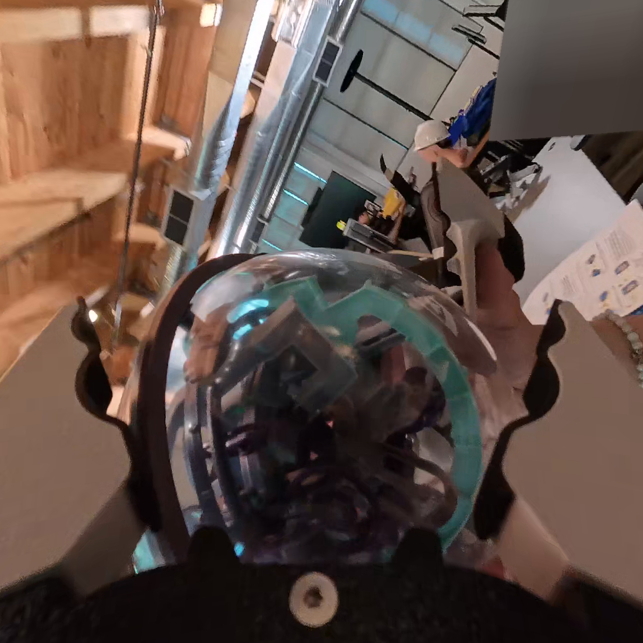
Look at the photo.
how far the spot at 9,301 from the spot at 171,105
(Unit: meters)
2.46 m.

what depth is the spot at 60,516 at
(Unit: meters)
0.06 m.

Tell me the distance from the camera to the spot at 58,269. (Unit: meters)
3.95 m.

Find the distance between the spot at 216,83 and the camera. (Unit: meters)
3.43 m.

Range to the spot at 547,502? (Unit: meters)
0.07 m.

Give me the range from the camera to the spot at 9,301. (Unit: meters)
3.52 m.

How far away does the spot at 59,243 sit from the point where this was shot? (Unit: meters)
3.73 m.

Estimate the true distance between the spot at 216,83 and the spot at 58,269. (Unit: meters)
2.33 m.

